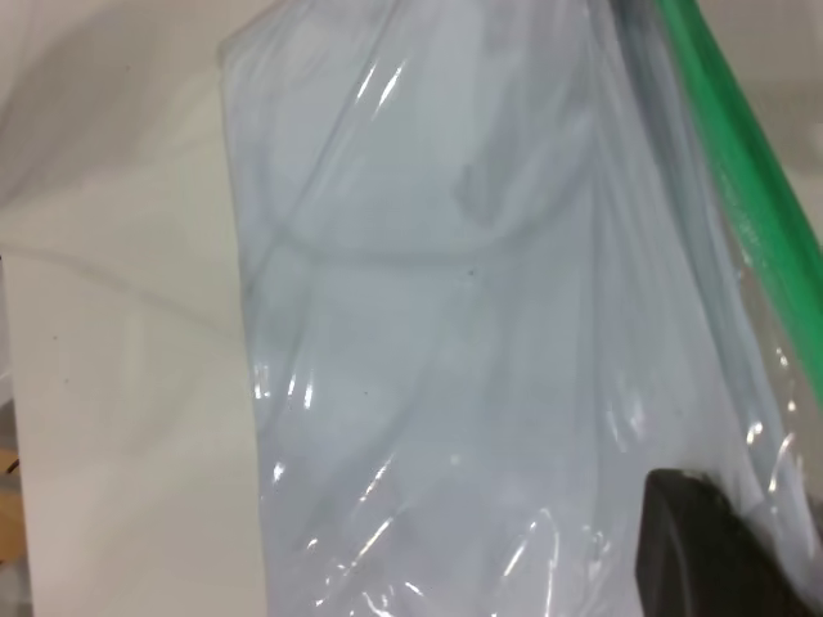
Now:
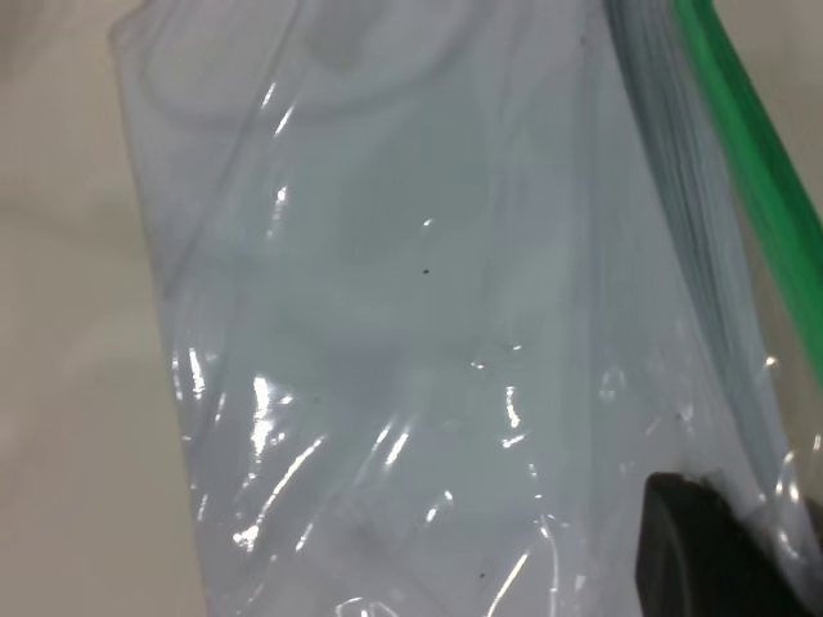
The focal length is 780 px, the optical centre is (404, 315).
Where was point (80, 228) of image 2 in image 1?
[197, 263]
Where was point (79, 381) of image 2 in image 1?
[194, 413]
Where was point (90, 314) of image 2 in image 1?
[206, 347]
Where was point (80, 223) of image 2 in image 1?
[197, 258]
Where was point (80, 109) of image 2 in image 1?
[199, 148]
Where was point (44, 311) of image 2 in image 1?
[161, 343]
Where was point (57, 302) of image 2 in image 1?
[174, 335]
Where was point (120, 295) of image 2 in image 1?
[235, 330]
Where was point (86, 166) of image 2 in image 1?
[204, 203]
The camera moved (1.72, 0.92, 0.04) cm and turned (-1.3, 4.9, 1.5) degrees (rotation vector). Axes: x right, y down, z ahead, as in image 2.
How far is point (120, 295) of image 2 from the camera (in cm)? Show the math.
Same point in image 1: (235, 330)
Lens distortion: small
With the camera's turn undone = (235, 330) rotated by (1.3, -4.9, -1.5) degrees = (164, 318)
Disparity in x = 164 − 120 = 44 px
Pixels from centre = 164 − 404 = -240 px
Depth = (focal length × move right − pixels from centre × move ahead) / disparity = (780 × 1.72 − (-240) × 0.04) / 44 = (1341.6 − (-9.6)) / 44 = 1351.2 / 44 = 30.7 cm
